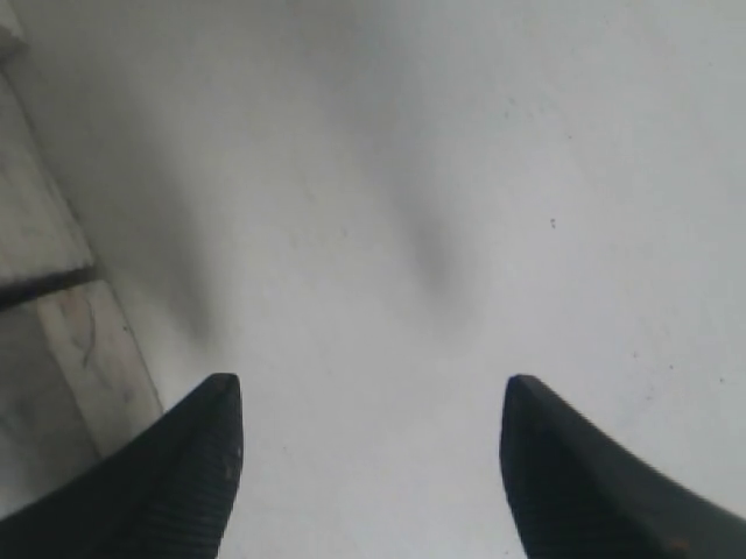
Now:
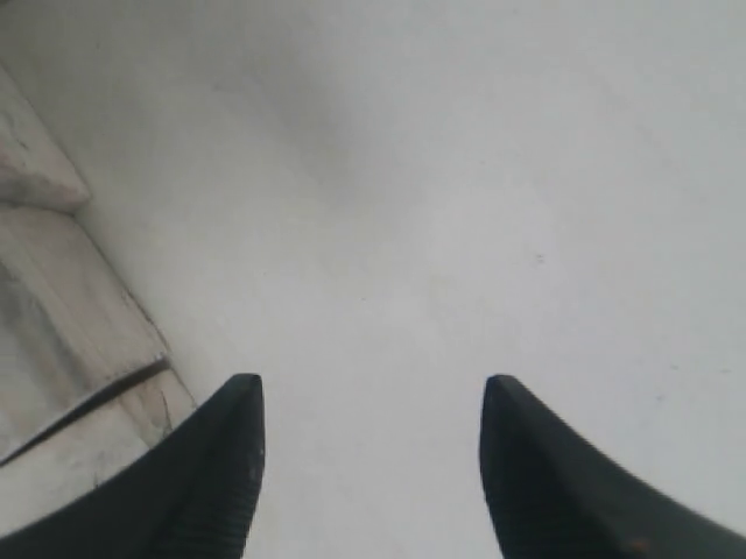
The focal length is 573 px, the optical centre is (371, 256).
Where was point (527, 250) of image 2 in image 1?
[541, 217]
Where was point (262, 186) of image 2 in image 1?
[246, 80]
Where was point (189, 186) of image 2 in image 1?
[152, 61]
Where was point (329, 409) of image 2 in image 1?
[282, 359]
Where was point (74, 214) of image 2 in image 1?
[2, 64]
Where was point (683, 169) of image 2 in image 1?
[728, 157]
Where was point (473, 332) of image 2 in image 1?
[463, 299]
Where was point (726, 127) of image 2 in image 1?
out of view
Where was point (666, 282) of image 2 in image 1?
[680, 279]
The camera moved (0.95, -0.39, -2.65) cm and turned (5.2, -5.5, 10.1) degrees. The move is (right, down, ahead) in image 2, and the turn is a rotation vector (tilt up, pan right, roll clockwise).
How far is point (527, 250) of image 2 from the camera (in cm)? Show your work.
Match in image 1: (541, 217)
Lens distortion: small
Without the rotation = (541, 217) rotated by (-5.2, 5.5, -10.1) degrees = (596, 233)
Parallax in x = 596 − 527 = 69 px
Pixels from centre = 596 − 371 = 225 px
Depth = (focal length × move right − pixels from centre × move ahead) ÷ parallax = (573 × 0.95 − 225 × (-2.65)) ÷ 69 = (544.35 − (-596.25)) ÷ 69 = 1140.6 ÷ 69 = 16.5 cm
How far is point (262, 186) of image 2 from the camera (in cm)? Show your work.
Match in image 1: (246, 80)
Lens distortion: small
Without the rotation = (246, 80) rotated by (-5.2, 5.5, -10.1) degrees = (281, 157)
Parallax in y = 157 − 186 = -29 px
Pixels from centre = 157 − 256 = -99 px
Depth = (focal length × move down − pixels from centre × move ahead) ÷ parallax = (573 × (-0.39) − (-99) × (-2.65)) ÷ (-29) = (-223.47 − 262.35) ÷ (-29) = -485.82 ÷ (-29) = 16.8 cm
